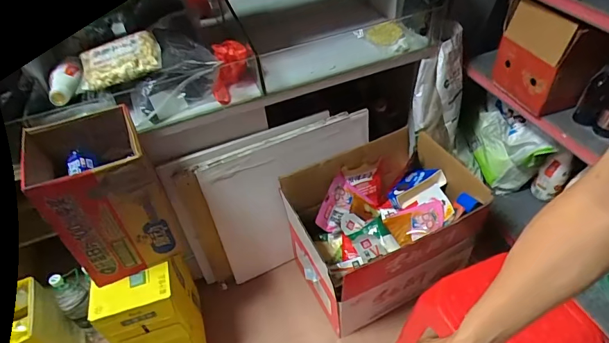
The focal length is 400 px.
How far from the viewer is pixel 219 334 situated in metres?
1.343

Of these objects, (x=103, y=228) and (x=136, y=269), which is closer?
(x=103, y=228)

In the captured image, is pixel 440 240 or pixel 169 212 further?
pixel 169 212

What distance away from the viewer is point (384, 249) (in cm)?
119.7

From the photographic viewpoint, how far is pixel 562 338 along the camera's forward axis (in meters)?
0.809

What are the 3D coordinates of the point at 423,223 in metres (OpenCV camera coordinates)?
(0.370, 0.163, 1.234)

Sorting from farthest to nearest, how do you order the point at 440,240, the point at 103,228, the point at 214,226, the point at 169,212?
the point at 214,226 > the point at 169,212 > the point at 440,240 > the point at 103,228

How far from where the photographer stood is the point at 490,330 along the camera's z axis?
0.493m

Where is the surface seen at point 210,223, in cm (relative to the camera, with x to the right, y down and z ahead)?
(-32.0, 17.6, 135.4)

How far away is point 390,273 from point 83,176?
818mm

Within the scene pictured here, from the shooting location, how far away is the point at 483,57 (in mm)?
1414

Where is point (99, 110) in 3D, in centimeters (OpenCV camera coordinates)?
(-52.2, -15.6, 101.1)

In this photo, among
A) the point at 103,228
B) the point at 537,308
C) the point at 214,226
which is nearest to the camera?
the point at 537,308

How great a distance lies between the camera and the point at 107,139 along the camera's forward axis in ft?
3.459

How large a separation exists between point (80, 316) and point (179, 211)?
48.1 cm

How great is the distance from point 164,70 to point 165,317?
2.113ft

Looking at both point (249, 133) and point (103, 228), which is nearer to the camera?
point (103, 228)

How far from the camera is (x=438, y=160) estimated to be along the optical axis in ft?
4.453

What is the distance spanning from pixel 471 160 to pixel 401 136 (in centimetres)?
30.9

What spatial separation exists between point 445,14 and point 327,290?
93.8cm

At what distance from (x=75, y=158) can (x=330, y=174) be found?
75.0 centimetres

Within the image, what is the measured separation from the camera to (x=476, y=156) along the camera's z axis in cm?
148.3

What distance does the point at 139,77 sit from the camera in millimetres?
1048
